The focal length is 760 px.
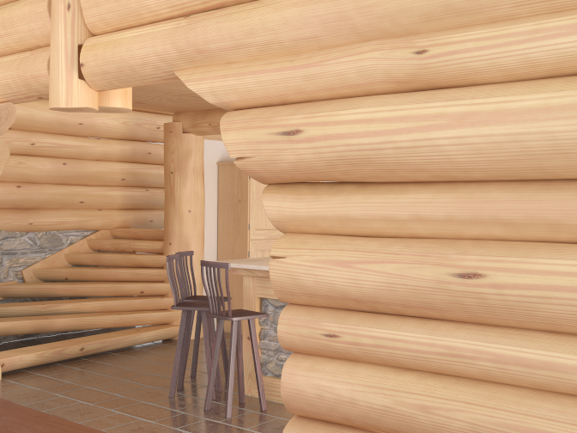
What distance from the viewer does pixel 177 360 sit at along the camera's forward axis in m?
7.09

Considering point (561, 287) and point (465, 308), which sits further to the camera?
point (465, 308)

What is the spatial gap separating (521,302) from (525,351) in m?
0.25

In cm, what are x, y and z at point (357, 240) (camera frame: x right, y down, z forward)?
(41, 15, 456)

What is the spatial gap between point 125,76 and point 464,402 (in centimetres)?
351

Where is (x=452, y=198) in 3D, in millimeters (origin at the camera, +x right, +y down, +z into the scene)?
(892, -97, 4234)

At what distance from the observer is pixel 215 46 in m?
5.20

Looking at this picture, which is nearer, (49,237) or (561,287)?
(561,287)

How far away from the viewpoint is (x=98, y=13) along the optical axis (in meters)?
6.00

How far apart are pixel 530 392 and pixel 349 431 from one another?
116cm

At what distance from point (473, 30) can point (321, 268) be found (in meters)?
1.60

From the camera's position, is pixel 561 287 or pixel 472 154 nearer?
pixel 561 287

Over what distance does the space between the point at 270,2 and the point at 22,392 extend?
14.7ft

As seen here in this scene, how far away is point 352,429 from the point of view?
4.65m

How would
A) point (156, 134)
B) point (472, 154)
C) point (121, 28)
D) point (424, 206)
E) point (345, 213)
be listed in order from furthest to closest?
point (156, 134) → point (121, 28) → point (345, 213) → point (424, 206) → point (472, 154)

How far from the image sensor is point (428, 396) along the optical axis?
420 centimetres

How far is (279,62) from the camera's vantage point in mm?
4900

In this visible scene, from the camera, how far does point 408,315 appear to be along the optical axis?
4446mm

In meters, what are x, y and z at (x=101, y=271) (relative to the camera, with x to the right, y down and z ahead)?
(-2.49, 0.74, 10.01)

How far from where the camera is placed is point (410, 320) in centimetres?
436

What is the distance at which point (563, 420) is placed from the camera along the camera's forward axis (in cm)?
377

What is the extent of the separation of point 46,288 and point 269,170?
564 cm

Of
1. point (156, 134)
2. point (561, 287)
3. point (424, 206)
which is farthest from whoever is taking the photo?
point (156, 134)
